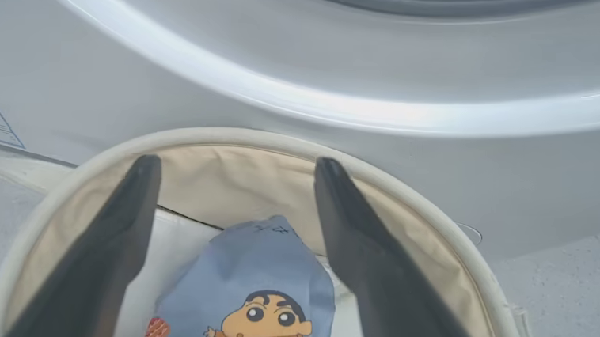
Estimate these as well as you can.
| est. distance the point at (177, 68) to the point at (91, 28) (centimetres) | 5.6 |
| depth at the point at (248, 117) (centimetres) | 26.3 |
| more remote of the point at (510, 270) and the point at (566, 107) | point at (510, 270) |
| depth at the point at (541, 81) (centimetres) | 22.7 |
| the point at (313, 32) distance from lens (centimetres) | 21.7 |
| the point at (510, 270) to the point at (313, 32) straight line (centimetres) | 50.8 |
| distance the point at (248, 117) to the point at (566, 107) (centimetres) | 18.9 |
| camera depth of the point at (177, 68) (centimetres) | 23.5 |
